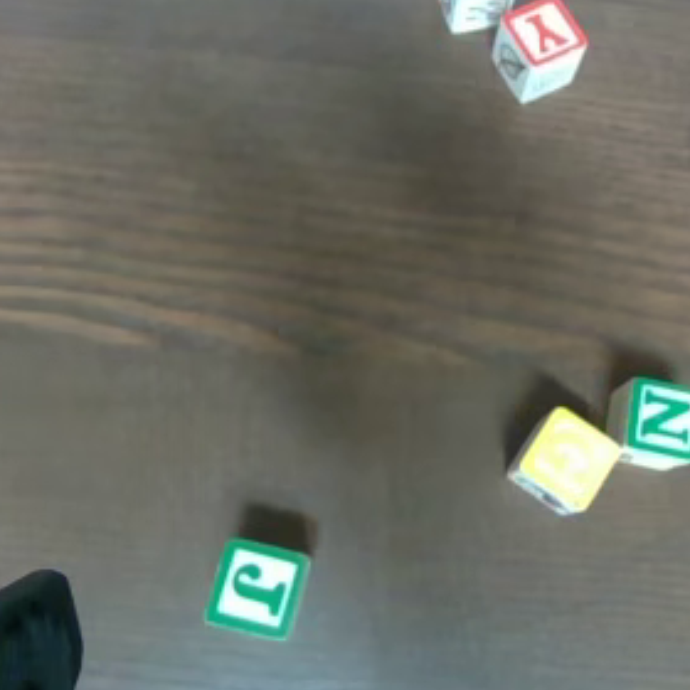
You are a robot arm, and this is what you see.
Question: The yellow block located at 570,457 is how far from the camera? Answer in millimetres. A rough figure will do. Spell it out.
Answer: three hundred eight millimetres

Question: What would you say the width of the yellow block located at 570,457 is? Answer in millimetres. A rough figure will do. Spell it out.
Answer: thirty-one millimetres

